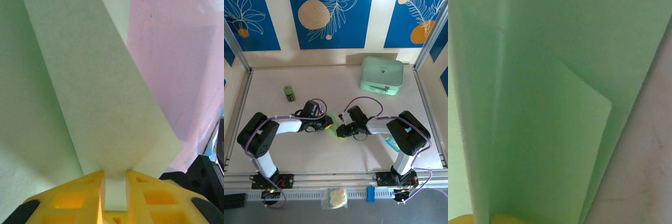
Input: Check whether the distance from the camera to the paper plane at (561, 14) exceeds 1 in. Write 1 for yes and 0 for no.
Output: 1
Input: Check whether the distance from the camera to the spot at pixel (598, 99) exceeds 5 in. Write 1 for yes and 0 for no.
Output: 0
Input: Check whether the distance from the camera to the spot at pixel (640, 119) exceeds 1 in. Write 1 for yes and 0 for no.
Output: 1
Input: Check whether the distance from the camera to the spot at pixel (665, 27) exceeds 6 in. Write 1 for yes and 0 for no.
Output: 0
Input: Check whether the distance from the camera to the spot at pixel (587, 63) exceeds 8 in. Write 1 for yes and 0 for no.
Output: 0
